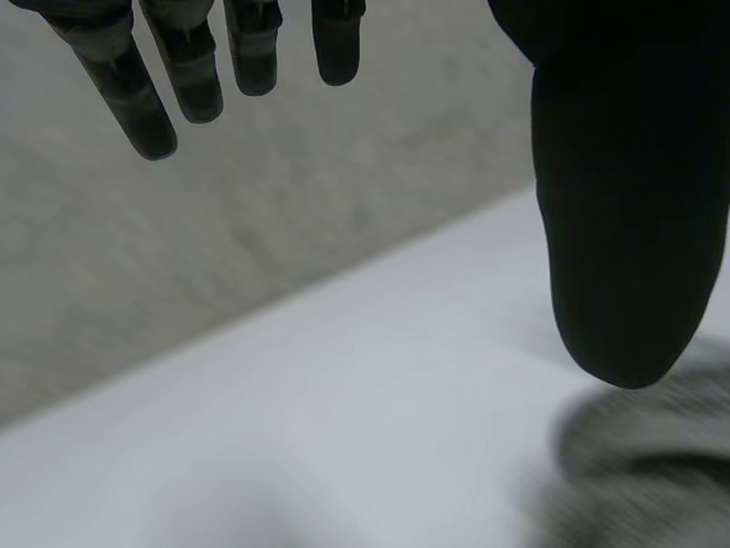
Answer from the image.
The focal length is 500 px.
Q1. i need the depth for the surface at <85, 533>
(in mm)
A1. 398 mm

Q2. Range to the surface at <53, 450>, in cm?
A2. 51.4 cm

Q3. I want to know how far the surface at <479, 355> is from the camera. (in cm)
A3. 51.4 cm

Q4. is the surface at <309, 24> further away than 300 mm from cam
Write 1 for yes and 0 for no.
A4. 1

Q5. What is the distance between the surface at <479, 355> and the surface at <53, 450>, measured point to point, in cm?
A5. 45.3 cm

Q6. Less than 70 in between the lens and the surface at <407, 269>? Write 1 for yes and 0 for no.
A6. 1

